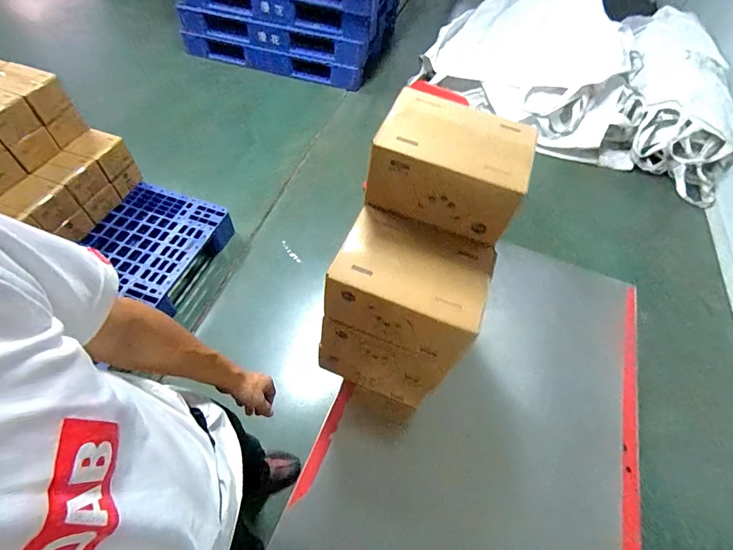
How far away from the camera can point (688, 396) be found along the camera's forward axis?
68.58 inches

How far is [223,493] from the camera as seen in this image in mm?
519

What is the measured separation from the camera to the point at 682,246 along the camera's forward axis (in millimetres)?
2107

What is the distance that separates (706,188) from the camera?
2093mm

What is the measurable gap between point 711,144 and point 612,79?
604mm

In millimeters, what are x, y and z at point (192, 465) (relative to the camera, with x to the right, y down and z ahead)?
(-203, 223, 451)

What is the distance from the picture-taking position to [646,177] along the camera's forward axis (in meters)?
2.225

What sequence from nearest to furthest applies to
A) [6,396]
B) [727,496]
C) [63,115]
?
[6,396], [727,496], [63,115]

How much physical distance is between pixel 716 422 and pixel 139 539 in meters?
2.147

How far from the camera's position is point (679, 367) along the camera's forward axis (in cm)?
185.9

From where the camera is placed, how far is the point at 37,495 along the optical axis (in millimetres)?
223

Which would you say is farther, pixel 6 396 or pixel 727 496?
pixel 727 496

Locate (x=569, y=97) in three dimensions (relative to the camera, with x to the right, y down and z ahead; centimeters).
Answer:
(115.1, -100.7, 218.4)

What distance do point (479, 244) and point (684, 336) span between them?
1.997m

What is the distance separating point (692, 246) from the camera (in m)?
2.073

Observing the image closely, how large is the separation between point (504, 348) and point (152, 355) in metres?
0.751

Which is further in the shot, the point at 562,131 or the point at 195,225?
the point at 562,131

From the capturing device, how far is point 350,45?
7.889 feet

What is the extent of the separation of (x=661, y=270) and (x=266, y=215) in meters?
2.173

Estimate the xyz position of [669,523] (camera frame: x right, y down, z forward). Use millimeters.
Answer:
(1082, 888, 1375)

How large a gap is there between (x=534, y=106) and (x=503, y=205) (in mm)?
2091

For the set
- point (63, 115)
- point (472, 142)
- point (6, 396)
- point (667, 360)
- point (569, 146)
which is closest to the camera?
point (6, 396)

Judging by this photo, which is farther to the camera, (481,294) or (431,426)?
(431,426)
